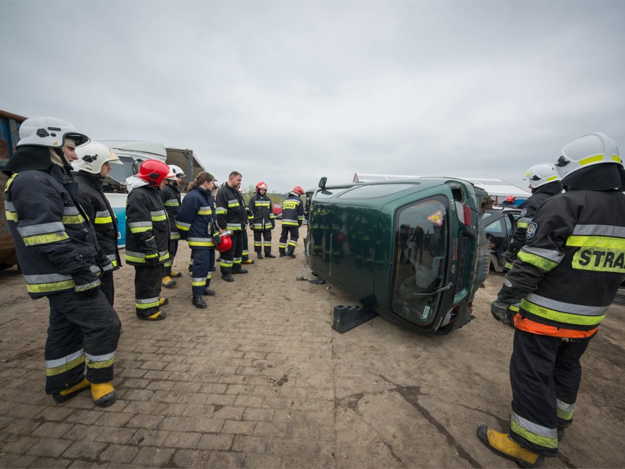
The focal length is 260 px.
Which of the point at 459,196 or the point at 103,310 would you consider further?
the point at 459,196

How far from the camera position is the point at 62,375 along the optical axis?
6.99ft

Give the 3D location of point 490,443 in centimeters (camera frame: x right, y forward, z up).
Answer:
(128, 187, -151)

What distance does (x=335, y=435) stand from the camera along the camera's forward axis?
6.24ft

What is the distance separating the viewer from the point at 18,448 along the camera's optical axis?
1720 mm

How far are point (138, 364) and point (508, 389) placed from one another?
3646mm

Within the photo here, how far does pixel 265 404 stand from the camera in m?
2.17

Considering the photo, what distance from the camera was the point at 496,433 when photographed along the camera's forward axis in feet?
6.15

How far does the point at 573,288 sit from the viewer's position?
1.67m

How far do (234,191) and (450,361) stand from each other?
4695 mm

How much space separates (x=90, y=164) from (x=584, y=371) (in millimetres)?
5933

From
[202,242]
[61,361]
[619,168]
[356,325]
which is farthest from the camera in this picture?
[202,242]

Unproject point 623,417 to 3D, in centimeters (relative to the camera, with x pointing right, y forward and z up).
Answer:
(271, 226, -160)

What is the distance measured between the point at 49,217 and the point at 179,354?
1757 millimetres

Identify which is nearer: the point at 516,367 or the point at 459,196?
the point at 516,367

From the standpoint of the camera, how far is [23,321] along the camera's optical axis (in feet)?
10.8

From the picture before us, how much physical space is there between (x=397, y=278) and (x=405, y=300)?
0.87ft

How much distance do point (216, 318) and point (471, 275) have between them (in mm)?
3277

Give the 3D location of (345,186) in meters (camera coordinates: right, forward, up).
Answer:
(0.58, 4.60, 0.85)

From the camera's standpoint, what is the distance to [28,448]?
1.72m

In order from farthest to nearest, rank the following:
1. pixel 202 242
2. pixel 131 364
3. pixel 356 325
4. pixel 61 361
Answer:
pixel 202 242
pixel 356 325
pixel 131 364
pixel 61 361

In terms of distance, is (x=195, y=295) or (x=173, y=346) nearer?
(x=173, y=346)

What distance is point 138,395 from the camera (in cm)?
221
